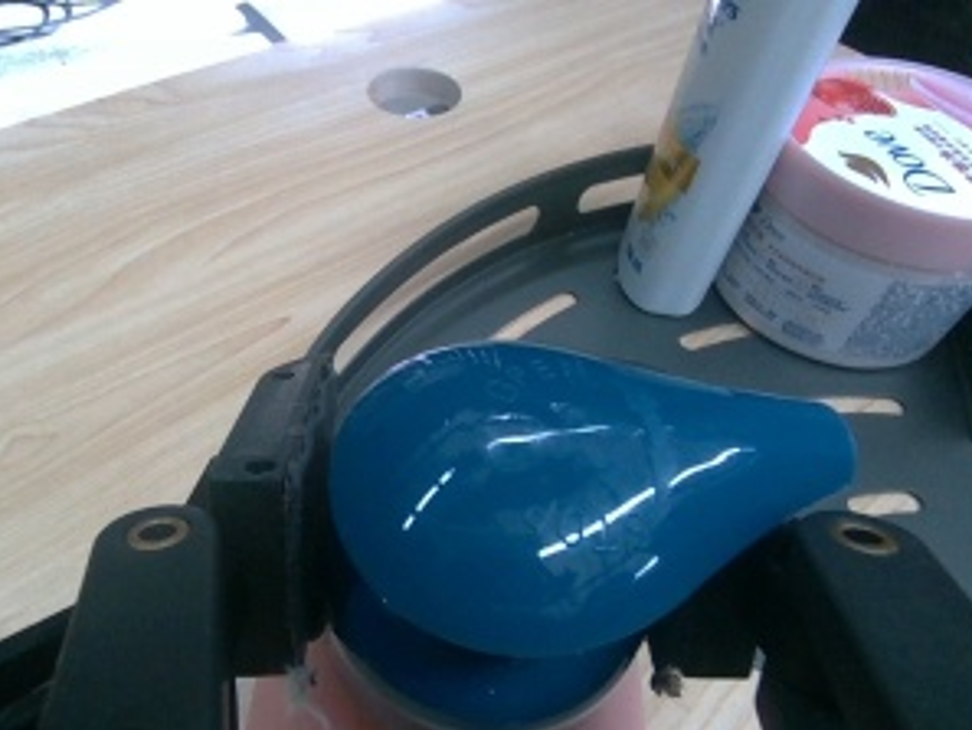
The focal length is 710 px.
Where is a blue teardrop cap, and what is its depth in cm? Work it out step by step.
Pixel: (561, 492)
Edges: (553, 657), (614, 365)
Apparent size = sqrt((614 - 553)^2 + (657 - 365)^2) = 298 px
Physical size: about 3.3 cm
Distance = focal length * physical size / apparent size = 710 * 3.3 / 298 = 7.9 cm
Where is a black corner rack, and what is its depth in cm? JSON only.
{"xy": [954, 407], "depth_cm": 25.7}
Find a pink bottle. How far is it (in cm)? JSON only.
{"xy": [446, 728], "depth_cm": 8.0}
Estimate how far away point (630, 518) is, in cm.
7.2
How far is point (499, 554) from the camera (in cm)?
7.0
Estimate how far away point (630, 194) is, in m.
0.313
